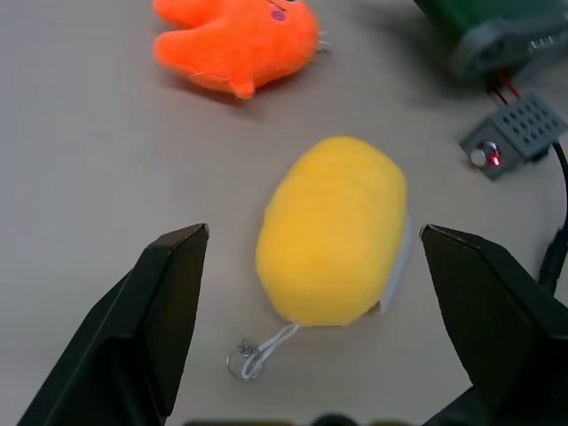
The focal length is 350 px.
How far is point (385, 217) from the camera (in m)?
0.167
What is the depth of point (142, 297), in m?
0.065
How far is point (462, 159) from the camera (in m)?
0.258
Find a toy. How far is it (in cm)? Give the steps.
Position in the image: (233, 46)
Edge pixels: (154, 49), (316, 49)
Apparent size = 316 - 154 = 162 px
Real size ≈ 10.0 cm
Distance = focal length · real size / apparent size = 350 · 10.0 / 162 = 21.6 cm
